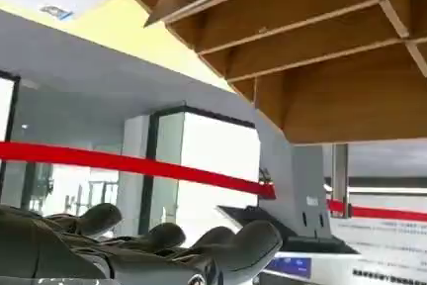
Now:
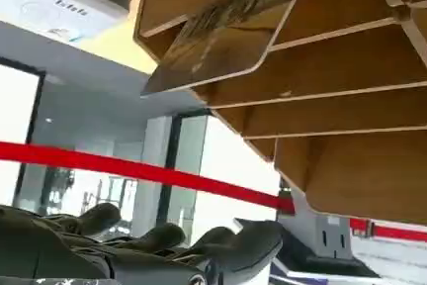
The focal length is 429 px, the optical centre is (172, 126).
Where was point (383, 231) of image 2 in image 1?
[359, 211]
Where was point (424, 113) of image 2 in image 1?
[371, 33]
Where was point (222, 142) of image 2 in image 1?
[200, 136]
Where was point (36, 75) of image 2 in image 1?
[10, 81]
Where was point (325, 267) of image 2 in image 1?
[306, 246]
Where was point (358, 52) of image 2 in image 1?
out of view
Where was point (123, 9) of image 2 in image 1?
out of view
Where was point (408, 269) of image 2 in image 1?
[386, 252]
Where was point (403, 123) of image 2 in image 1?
[357, 44]
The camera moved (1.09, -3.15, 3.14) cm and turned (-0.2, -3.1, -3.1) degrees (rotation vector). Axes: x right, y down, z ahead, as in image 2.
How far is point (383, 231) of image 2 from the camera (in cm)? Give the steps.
Same point in image 1: (359, 211)
Lens distortion: small
Corrected for the turn = (359, 211) rotated by (0.2, 3.1, 3.1) degrees = (382, 222)
Disparity in y = 222 - 231 = -9 px, too small to triangulate
Depth by eye: about 194.4 cm
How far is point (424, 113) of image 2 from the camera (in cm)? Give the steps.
Same point in image 1: (371, 33)
Lens distortion: small
Corrected for the turn = (371, 33) rotated by (0.2, 3.1, 3.1) degrees = (405, 41)
Disparity in y = 41 - 113 = -72 px
Pixels from centre = 41 - 126 = -85 px
Depth = (focal length * move down - pixels from centre * move ahead) / disparity = (429 * (-3.15) - (-85) * 3.14) / (-72) = (-1351.35 - (-266.9)) / (-72) = -1084.45 / (-72) = 15.1 cm
